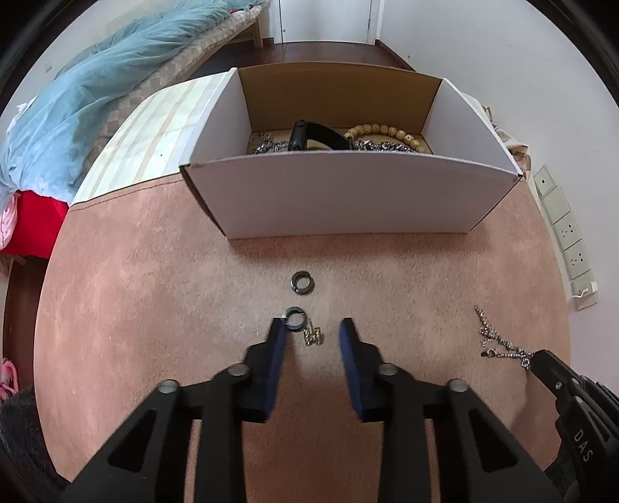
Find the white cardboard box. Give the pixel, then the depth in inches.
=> (348, 201), 4.7 inches
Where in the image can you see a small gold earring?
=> (313, 336)
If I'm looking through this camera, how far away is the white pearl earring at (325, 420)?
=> no white pearl earring visible
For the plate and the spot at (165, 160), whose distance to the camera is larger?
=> plate not found
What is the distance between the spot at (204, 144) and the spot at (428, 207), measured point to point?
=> 5.0 inches
